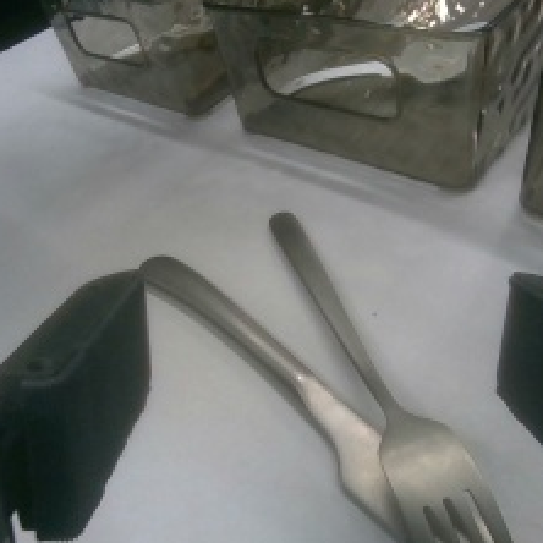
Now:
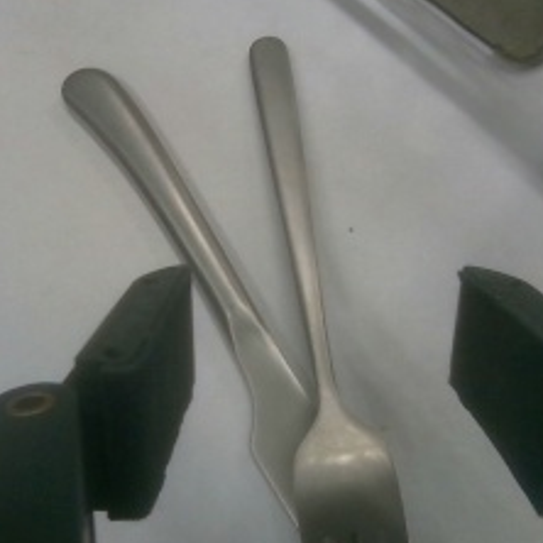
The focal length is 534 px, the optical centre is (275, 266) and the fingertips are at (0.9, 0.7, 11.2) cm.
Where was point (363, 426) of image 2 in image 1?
[432, 423]
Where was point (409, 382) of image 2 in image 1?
[457, 403]
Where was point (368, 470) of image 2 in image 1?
[449, 457]
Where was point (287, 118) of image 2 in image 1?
[306, 255]
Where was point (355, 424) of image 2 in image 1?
[425, 423]
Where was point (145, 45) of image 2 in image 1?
[193, 237]
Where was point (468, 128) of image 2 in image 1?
[438, 233]
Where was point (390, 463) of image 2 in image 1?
[466, 450]
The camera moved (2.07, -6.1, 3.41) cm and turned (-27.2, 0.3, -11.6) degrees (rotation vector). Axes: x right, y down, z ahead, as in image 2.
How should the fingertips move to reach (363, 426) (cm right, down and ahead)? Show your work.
In image 1: (432, 423)
Lens distortion: small
With the camera's turn undone = (432, 423) rotated by (27.2, -0.3, 11.6) degrees = (415, 193)
Disparity in y = 193 - 426 = -233 px
Pixels from centre = 193 - 266 = -73 px
Depth = (focal length · move down - pixels from centre · move ahead) / disparity = (534 · (-6.1) - (-73) · 3.41) / (-233) = (-3257.4 - (-248.93)) / (-233) = -3008.47 / (-233) = 12.9 cm
Right of the camera = (x - centre x) · depth / focal length = (363 - 275) · 12.9 / 534 = 2.1 cm
Down from the camera = (y - centre y) · depth / focal length = (426 - 266) · 12.9 / 534 = 3.9 cm
From the fingertips = (right, down, depth) - fingertips = (2.1, 3.9, 12.9) - (0.9, 0.7, 11.2) = (1.2, 3.2, 1.7) cm
Between the fingers? no
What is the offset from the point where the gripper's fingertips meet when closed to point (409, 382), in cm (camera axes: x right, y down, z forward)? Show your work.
In image 1: (457, 403)
Lens distortion: small
With the camera's turn undone = (457, 403) rotated by (27.2, -0.3, 11.6) degrees = (445, 180)
Disparity in y = 180 - 382 = -202 px
Pixels from centre = 180 - 266 = -86 px
Depth = (focal length · move down - pixels from centre · move ahead) / disparity = (534 · (-6.1) - (-86) · 3.41) / (-202) = (-3257.4 - (-293.26)) / (-202) = -2964.14 / (-202) = 14.7 cm
Right of the camera = (x - centre x) · depth / focal length = (409 - 275) · 14.7 / 534 = 3.7 cm
Down from the camera = (y - centre y) · depth / focal length = (382 - 266) · 14.7 / 534 = 3.2 cm
From the fingertips = (right, down, depth) - fingertips = (3.7, 3.2, 14.7) - (0.9, 0.7, 11.2) = (2.8, 2.5, 3.5) cm
Between the fingers? no
